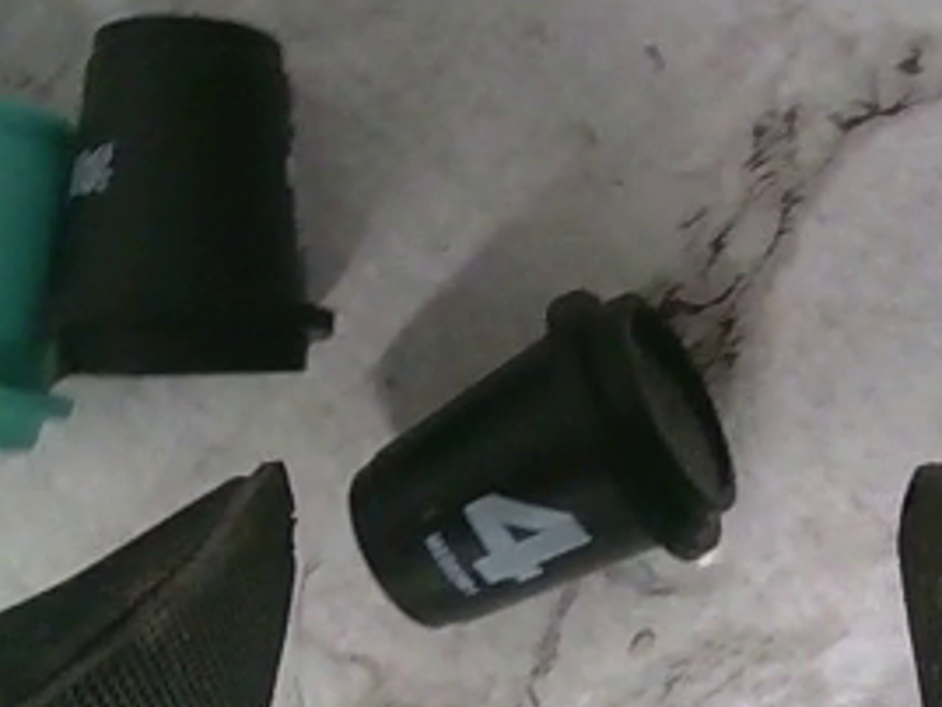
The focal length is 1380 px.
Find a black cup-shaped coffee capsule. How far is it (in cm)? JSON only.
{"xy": [583, 460], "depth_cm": 16.0}
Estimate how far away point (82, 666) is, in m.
0.090
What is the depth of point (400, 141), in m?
0.191
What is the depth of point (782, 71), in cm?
18.8
